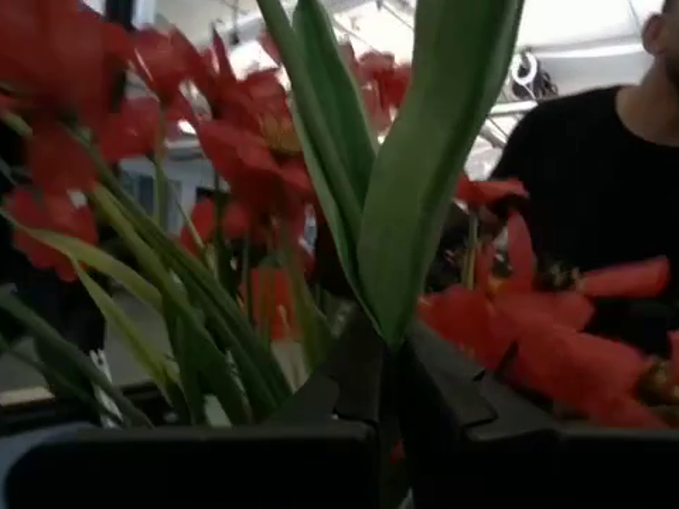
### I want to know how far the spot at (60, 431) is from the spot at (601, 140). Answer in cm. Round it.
91cm.

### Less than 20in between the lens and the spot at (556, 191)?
No.

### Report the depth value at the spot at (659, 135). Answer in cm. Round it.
65cm.

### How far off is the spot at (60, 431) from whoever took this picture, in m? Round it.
0.67m.

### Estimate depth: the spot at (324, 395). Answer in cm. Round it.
7cm.

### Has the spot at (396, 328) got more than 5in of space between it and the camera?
No.

